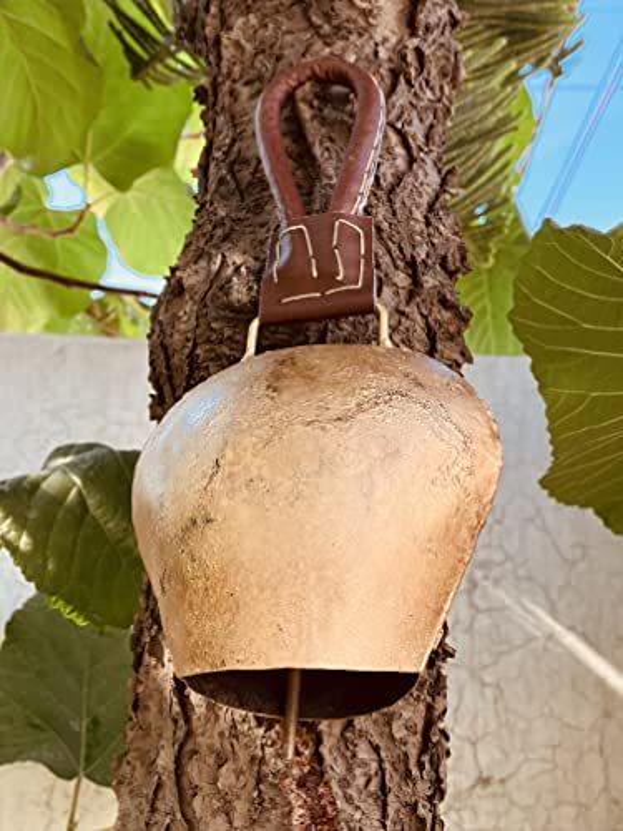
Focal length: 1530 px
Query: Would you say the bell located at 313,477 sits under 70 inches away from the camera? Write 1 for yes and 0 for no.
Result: 1
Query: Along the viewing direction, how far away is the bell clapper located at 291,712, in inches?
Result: 30.2 inches, roughly.
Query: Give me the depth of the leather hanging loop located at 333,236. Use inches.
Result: Maybe 31.2 inches.
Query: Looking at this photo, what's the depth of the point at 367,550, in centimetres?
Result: Close to 70.3 centimetres.
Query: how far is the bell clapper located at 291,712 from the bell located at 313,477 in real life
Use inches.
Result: approx 5.4 inches
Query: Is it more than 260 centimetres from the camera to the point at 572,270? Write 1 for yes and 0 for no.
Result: 0
